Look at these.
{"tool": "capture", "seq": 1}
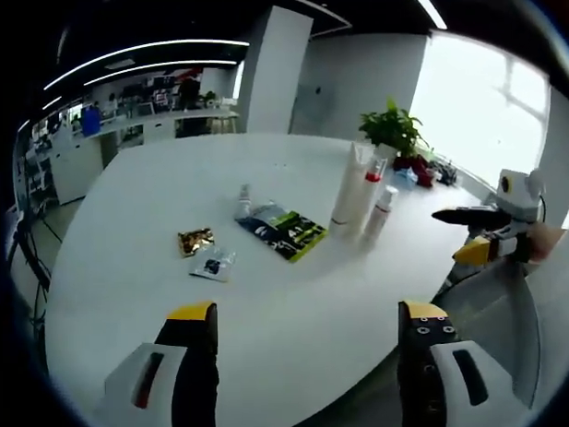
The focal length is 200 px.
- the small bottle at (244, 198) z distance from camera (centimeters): 39.6
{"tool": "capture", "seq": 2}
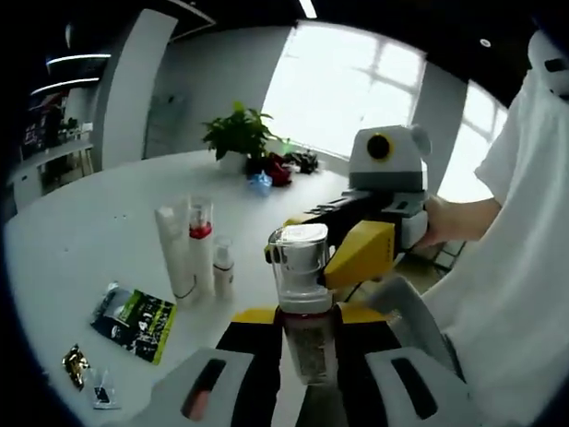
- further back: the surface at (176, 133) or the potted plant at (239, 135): surface at (176, 133)
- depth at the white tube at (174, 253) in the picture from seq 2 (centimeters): 22.0
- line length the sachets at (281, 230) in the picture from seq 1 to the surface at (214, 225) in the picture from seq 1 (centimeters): 12.9
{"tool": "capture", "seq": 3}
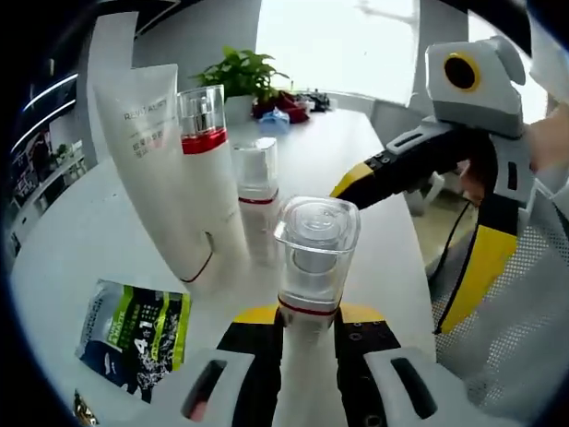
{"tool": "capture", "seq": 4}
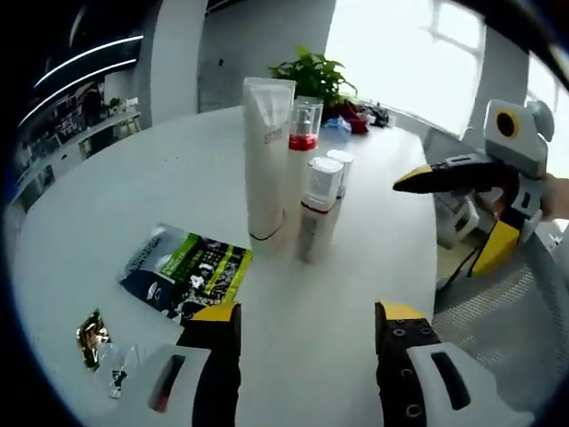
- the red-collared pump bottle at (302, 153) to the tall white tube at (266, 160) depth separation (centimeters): 3.7
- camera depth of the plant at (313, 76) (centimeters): 68.9
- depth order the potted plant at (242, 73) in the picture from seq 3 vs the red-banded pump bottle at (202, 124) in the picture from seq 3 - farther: potted plant
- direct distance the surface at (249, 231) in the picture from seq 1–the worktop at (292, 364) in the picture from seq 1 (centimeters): 23.8
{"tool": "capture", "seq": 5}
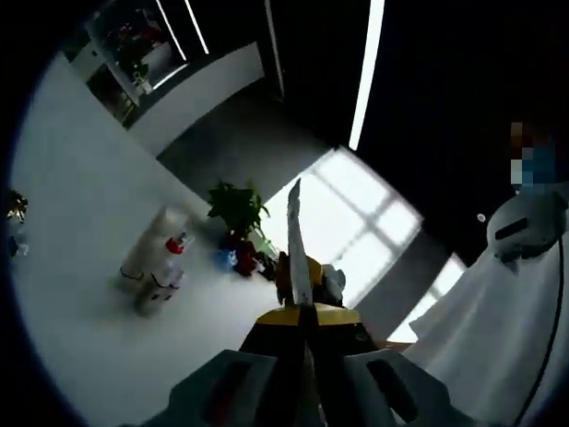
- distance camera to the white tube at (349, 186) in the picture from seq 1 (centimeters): 31.8
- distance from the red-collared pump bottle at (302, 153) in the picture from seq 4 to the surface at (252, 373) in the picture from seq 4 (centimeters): 21.4
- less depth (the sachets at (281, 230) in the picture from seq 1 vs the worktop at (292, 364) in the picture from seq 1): worktop
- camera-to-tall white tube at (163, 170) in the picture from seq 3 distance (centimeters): 9.7
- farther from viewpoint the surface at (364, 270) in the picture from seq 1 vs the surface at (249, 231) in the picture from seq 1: surface at (249, 231) in the picture from seq 1
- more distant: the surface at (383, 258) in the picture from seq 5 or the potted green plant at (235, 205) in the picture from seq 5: surface at (383, 258) in the picture from seq 5
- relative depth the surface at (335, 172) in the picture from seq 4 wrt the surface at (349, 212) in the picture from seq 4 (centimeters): -15.6
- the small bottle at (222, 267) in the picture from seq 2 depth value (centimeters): 27.1
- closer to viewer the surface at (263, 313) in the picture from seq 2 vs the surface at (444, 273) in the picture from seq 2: surface at (263, 313) in the picture from seq 2
